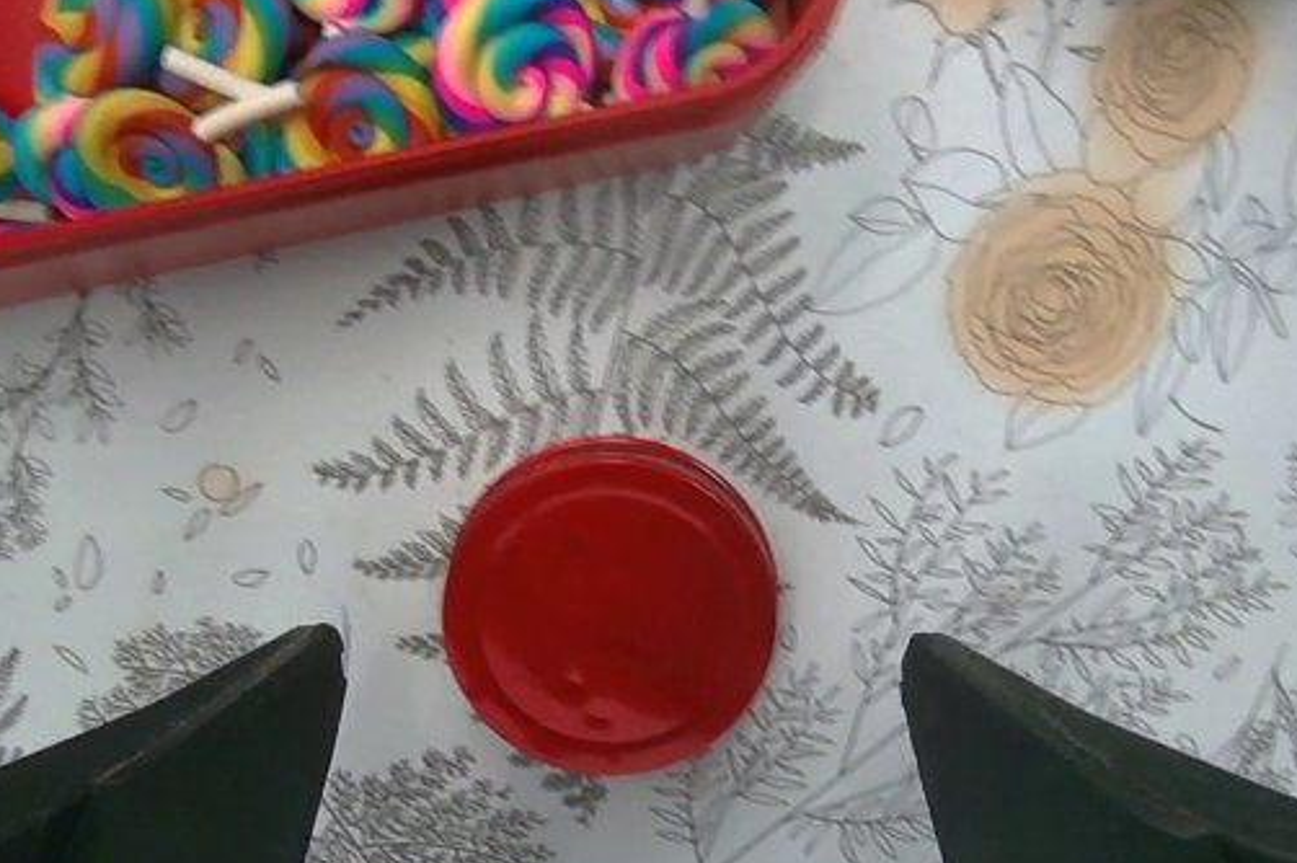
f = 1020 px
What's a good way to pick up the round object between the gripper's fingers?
Grip it gently by opposite sides of its rim.
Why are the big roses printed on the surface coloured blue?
They aren't blue; they're peachy orange.
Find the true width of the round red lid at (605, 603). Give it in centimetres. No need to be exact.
About 6 centimeters.
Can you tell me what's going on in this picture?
Two dark gripper fingers sit on either side of a round red lid on a white surface printed with ferns and flowers, with a red container of colourful swirly lollipop shapes at the top left.
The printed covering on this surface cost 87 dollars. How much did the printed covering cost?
87 dollars
